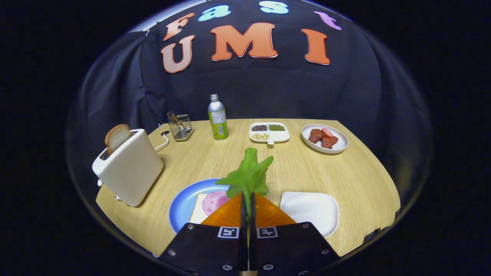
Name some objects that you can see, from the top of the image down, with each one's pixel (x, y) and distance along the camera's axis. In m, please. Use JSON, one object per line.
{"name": "green bottle", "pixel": [216, 114], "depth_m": 0.453}
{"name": "metal wire basket", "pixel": [182, 130], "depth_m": 0.513}
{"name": "red-brown meat piece", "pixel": [316, 135], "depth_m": 0.462}
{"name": "white divided dish", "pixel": [275, 136], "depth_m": 0.496}
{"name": "red-brown meat piece", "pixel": [327, 142], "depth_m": 0.424}
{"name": "white divided dish", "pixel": [343, 143], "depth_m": 0.421}
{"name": "pink ham slice", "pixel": [215, 199], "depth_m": 0.240}
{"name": "blue plate", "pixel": [181, 209], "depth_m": 0.217}
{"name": "white divided dish", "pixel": [321, 210], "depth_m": 0.207}
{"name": "white bread slice", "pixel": [198, 215], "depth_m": 0.201}

